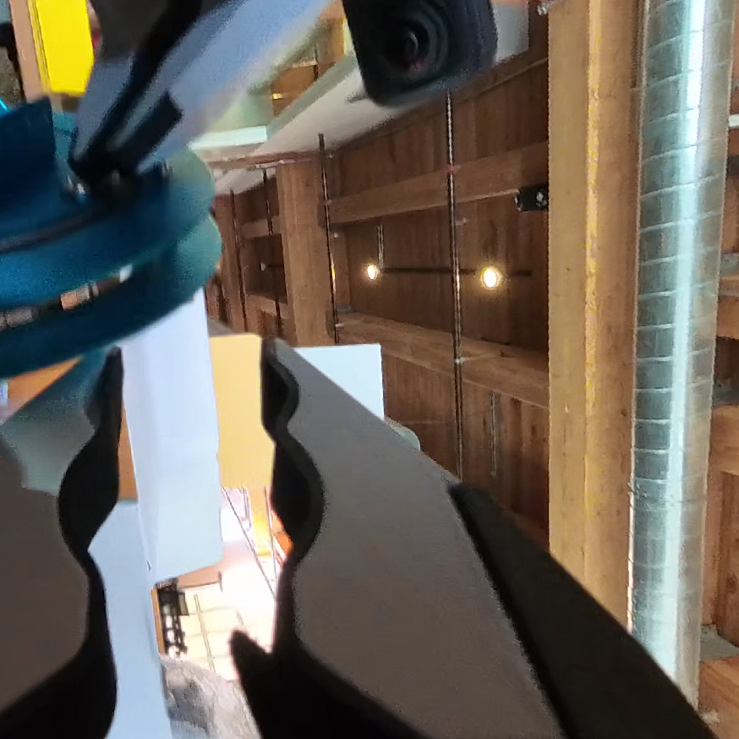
The range from the camera to pixel x=63, y=19 is 135.8 cm.
The camera is separated from pixel x=526, y=562 by 8.7 cm.
The depth of pixel x=373, y=649 is 7.2 cm.
